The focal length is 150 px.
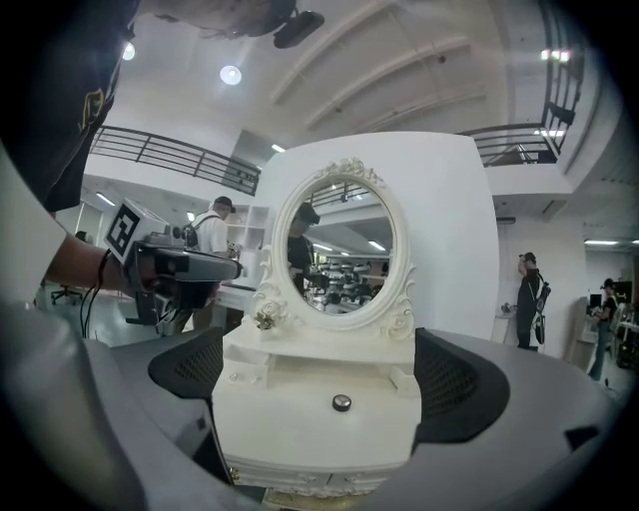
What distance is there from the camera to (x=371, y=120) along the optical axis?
3.75 m

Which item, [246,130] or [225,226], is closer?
[225,226]

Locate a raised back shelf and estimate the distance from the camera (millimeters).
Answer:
[319, 344], 498 millimeters

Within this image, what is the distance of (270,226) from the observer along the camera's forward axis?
1905mm

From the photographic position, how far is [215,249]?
3.952 ft

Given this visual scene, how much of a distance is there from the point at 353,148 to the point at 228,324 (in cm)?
290.2

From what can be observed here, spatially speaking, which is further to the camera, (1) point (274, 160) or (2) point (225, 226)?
(1) point (274, 160)

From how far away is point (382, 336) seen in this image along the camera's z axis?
52.3cm

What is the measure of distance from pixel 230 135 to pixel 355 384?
532.0 cm

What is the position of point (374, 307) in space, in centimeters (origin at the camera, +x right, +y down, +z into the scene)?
(22.1, 20.0, 53.9)

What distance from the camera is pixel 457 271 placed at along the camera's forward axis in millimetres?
550

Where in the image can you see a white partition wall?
(439,221)

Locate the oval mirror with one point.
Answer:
(339, 251)

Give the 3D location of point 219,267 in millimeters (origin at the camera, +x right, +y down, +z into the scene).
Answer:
(-118, 15, 163)

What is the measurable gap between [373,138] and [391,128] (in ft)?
15.00

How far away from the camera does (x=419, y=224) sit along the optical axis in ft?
2.37

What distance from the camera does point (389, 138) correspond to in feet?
3.26

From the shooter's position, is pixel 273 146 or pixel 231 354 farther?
pixel 273 146

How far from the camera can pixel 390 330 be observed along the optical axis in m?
0.52

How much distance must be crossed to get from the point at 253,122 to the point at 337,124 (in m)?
2.65
